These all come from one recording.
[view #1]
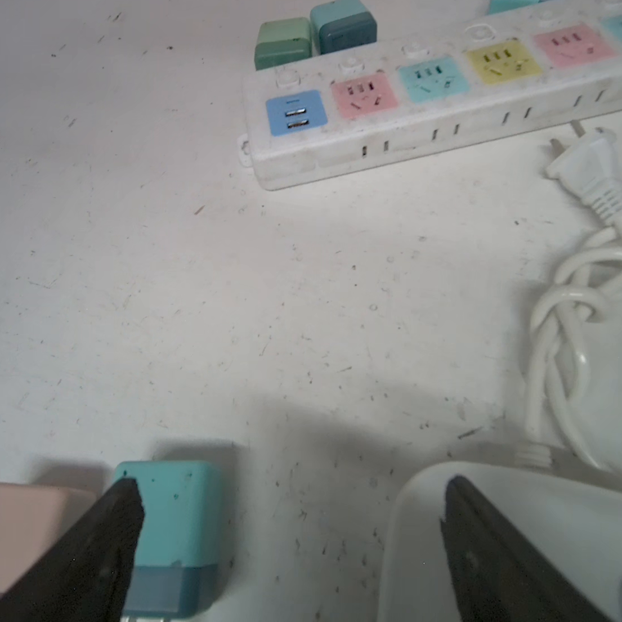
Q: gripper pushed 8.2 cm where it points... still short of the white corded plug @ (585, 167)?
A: Yes.
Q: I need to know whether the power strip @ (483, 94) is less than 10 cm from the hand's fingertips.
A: No.
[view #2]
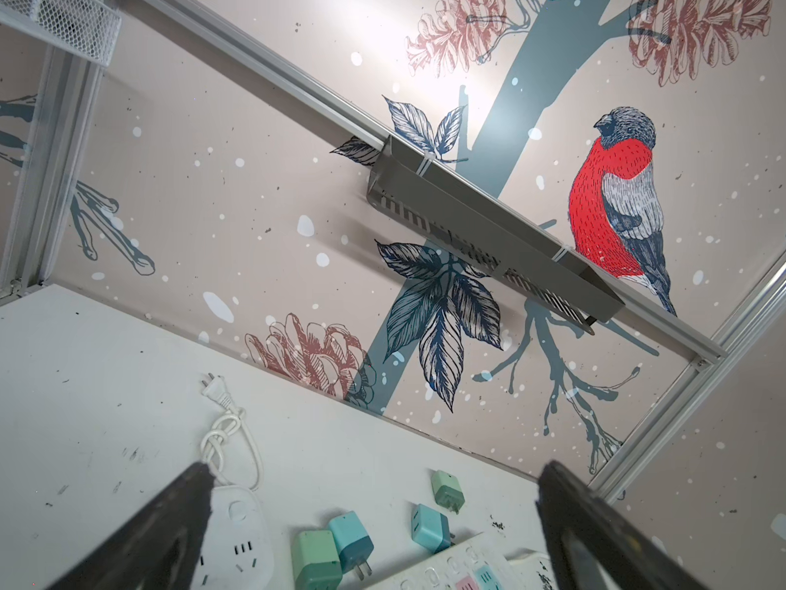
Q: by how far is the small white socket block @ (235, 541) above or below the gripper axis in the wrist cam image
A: Down: 24.2 cm.
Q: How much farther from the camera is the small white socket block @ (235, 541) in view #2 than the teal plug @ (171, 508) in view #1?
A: 16.4 cm.
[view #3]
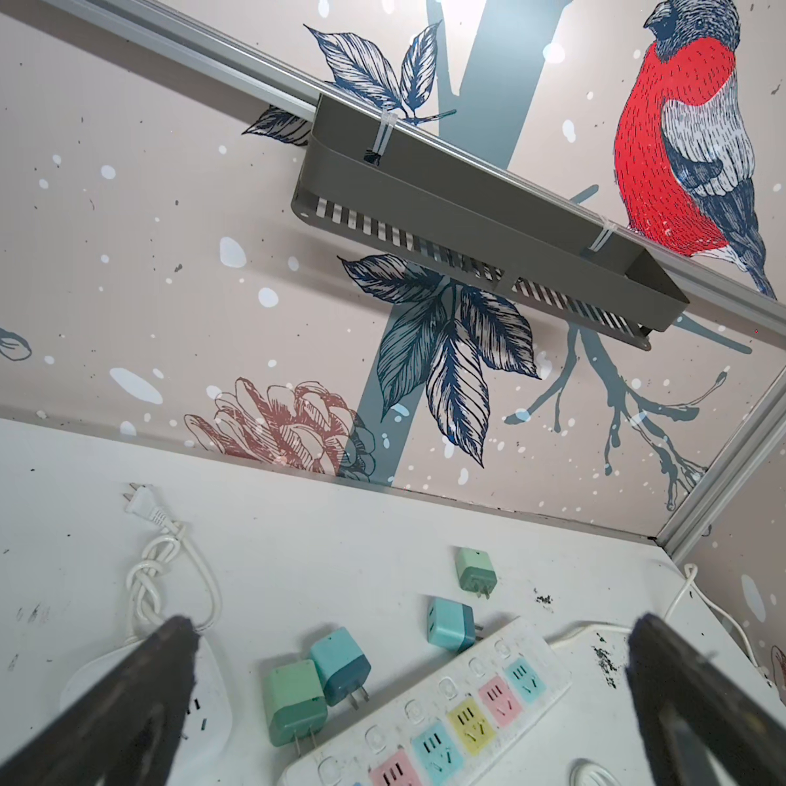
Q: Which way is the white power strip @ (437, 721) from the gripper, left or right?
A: Right.
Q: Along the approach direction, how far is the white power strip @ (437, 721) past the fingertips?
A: 15.2 cm.
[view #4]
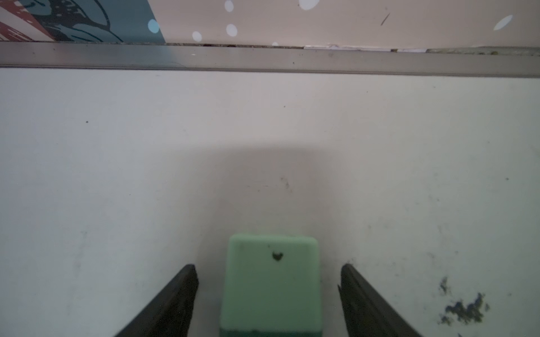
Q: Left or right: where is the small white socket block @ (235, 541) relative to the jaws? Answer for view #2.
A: Left.
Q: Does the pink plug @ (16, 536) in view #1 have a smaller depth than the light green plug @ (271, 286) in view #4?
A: No.
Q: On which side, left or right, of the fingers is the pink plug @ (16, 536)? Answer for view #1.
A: Left.
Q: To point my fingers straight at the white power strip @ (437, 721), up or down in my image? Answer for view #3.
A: Down.
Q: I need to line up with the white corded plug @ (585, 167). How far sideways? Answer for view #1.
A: Right: 15.2 cm.
